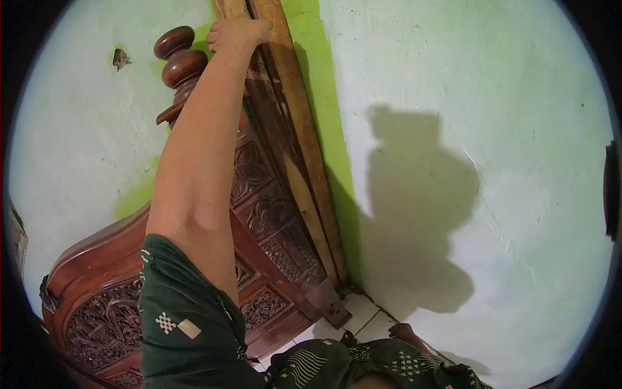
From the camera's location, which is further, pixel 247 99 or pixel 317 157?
pixel 317 157

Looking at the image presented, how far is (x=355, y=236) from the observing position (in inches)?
30.33

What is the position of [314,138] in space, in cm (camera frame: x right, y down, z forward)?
(-0.2, -14.7, 54.5)

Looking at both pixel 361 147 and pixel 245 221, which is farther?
pixel 361 147

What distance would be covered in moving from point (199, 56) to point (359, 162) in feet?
1.375

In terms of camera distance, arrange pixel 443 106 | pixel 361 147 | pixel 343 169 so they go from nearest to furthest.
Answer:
pixel 443 106
pixel 361 147
pixel 343 169

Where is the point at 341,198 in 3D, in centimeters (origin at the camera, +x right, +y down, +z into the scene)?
(9.0, 2.7, 66.9)

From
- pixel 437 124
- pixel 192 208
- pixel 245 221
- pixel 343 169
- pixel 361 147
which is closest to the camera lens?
pixel 192 208

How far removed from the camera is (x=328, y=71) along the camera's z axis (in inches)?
14.10

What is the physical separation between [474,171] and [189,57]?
0.507m

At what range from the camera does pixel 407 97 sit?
26.6cm

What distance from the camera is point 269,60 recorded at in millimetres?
382

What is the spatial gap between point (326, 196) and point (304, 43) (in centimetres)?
49.9

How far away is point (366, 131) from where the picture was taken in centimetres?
39.2

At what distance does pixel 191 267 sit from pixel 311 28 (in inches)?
17.16

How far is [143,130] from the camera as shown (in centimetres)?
31.2

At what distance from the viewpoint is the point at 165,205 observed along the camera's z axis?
0.137 meters

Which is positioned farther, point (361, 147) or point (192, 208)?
point (361, 147)

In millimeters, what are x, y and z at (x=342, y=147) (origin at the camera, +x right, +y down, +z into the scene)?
(68, -109, 488)

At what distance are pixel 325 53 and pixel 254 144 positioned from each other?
0.752 ft

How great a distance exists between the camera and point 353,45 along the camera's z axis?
273mm

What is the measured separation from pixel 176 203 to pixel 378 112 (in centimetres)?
34.4

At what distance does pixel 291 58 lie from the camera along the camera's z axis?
1.281 feet
